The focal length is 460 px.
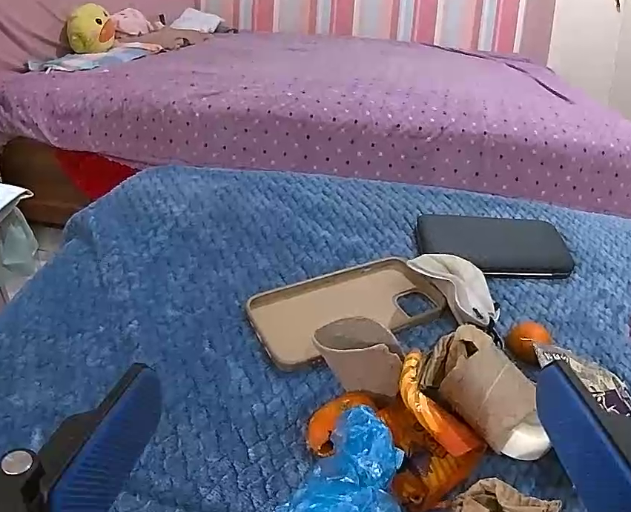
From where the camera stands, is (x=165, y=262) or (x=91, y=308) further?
(x=165, y=262)

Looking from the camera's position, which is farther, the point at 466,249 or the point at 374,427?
the point at 466,249

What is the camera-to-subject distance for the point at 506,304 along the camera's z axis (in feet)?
1.192

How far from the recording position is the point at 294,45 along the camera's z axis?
1911mm

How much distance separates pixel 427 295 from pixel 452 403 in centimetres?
13.8

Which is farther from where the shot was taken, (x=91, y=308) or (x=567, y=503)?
(x=91, y=308)

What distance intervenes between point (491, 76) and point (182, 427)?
160.9cm

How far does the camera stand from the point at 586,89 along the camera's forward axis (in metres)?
2.010

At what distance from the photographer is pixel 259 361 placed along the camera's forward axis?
30.3cm

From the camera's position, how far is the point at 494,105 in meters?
1.040

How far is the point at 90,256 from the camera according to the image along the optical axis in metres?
0.390

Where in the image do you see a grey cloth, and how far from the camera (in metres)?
[462,280], 0.342 metres

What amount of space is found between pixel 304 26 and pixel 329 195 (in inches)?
102.90

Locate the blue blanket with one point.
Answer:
(169,287)

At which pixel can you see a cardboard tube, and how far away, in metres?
(484, 391), 0.235 metres

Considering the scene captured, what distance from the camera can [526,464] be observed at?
0.231 metres

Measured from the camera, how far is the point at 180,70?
1288 mm

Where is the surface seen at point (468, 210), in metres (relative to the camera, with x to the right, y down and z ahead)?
(0.165, -0.048, 0.473)

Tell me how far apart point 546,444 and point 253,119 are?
959 millimetres

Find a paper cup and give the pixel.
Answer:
(358,354)

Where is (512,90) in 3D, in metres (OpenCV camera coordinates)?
(0.614, -0.518, 1.277)

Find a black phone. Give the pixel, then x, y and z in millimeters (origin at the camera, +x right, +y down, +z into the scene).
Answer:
(495, 256), at (166, 1, 401)

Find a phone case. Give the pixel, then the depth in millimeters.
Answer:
(339,302), 359 millimeters
